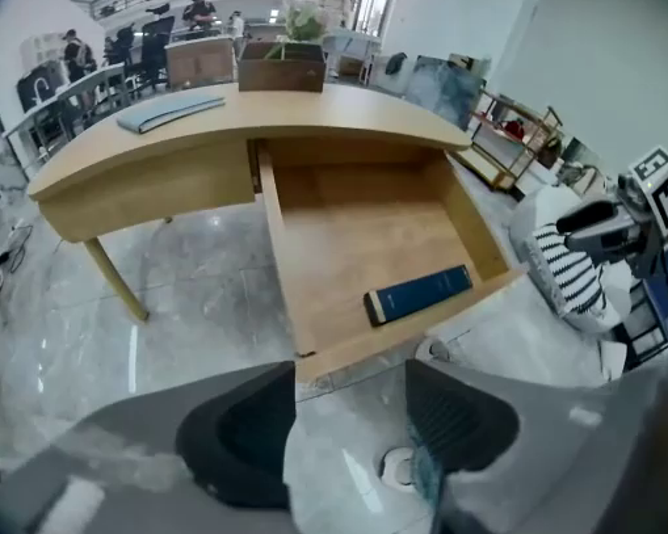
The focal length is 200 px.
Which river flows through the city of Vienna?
The Danube
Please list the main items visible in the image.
Desk, open drawer, dark blue book-like object, blue folder-like item, plant, brown box, shelf, chairs, people, gripper
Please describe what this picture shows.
A gripper is positioned in front of a light wooden desk whose open drawer contains a dark blue, book-like object, with a busy indoor workspace in the background.
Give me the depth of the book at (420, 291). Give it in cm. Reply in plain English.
From where the picture was taken, the book at (420, 291) is about 25.0 cm away.
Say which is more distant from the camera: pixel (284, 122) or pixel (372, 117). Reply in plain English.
Out of pixel (284, 122) and pixel (372, 117), the one further from the camera is pixel (372, 117).
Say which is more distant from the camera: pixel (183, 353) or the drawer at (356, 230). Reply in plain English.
Out of pixel (183, 353) and the drawer at (356, 230), the one further from the camera is pixel (183, 353).
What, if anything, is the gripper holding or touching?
Nothing.
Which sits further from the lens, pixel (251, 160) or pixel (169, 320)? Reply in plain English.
Between pixel (169, 320) and pixel (251, 160), the one lying at greater depth is pixel (169, 320).
